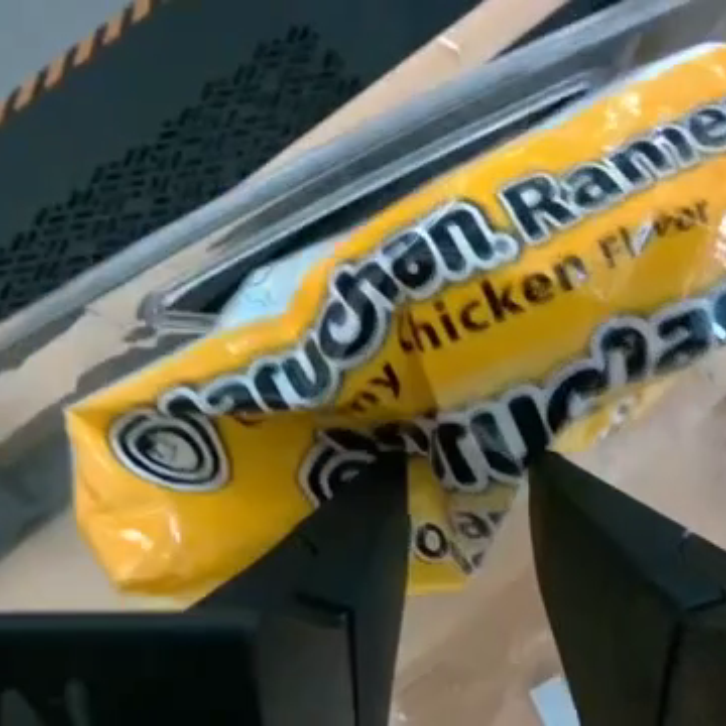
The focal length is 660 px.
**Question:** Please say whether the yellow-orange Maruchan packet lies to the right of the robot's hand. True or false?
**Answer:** True.

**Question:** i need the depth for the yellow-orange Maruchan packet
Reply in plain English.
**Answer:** Roughly 3.3 inches from the viewpoint.

